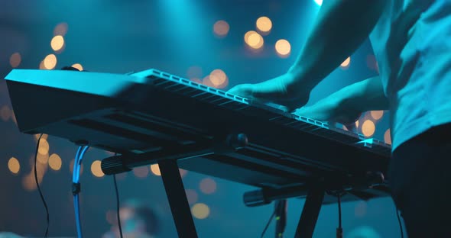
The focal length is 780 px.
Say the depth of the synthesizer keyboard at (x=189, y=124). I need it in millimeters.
Roughly 1532 mm

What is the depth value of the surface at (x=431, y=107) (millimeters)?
Roughly 1292 mm

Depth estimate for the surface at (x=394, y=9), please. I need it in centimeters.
Roughly 140.2 cm

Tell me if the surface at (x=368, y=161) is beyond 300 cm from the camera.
No

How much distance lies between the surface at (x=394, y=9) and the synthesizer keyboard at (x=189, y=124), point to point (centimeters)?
Roughly 45.1 cm

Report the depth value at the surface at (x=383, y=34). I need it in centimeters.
Roughly 142.8 cm

